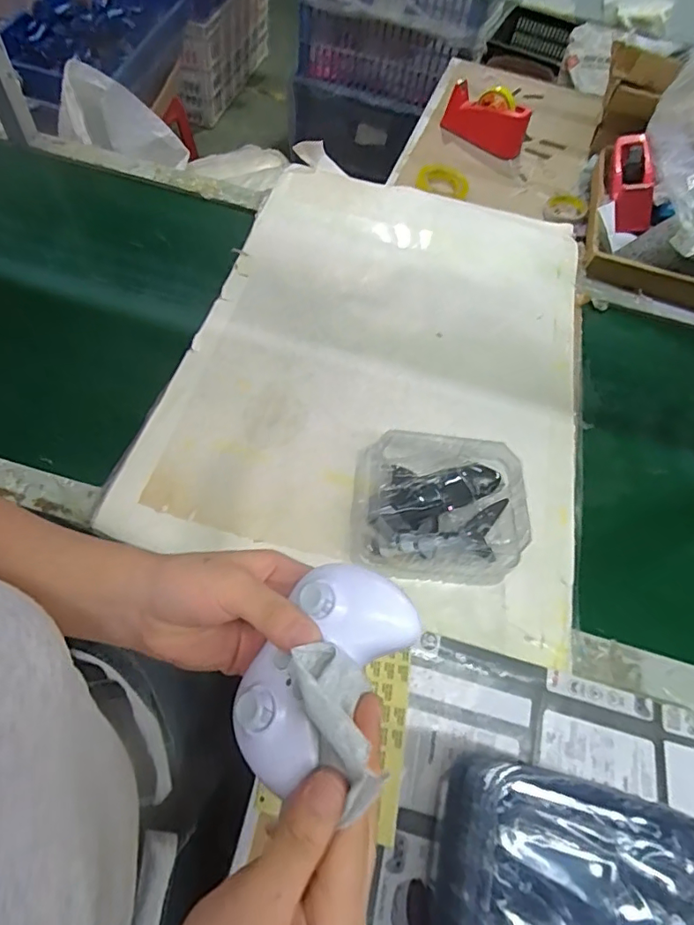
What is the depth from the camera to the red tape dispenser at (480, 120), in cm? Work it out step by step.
Edge pixels: (447, 103), (526, 133)
Real span parallel to the image plane ≈ 19.5 cm
Span in the image = √((526 − 447)² + (133 − 103)²) = 85 px
Focal length ≈ 510 px
Distance from the camera = focal length × real span ÷ span in the image = 510 × 19.5 ÷ 85 = 117.0 cm
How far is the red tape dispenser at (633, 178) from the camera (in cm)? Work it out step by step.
Edge pixels: (629, 134), (629, 234)
Real span parallel to the image plane ≈ 19.4 cm
Span in the image = 234 − 134 = 100 px
Distance from the camera = focal length × real span ÷ span in the image = 510 × 19.4 ÷ 100 = 98.9 cm
